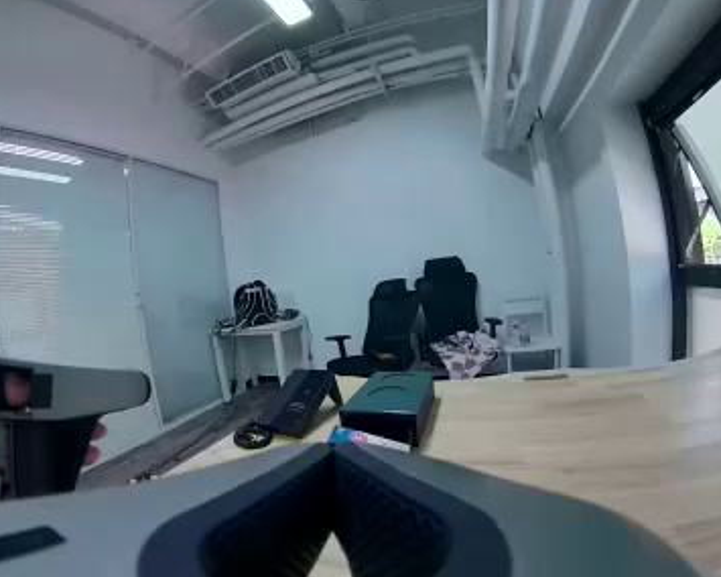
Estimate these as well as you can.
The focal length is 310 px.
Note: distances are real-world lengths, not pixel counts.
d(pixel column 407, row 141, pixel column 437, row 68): 0.71 metres
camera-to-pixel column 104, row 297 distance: 1.91 metres
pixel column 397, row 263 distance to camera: 2.82 metres
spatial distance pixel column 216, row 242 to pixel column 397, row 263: 1.96 metres
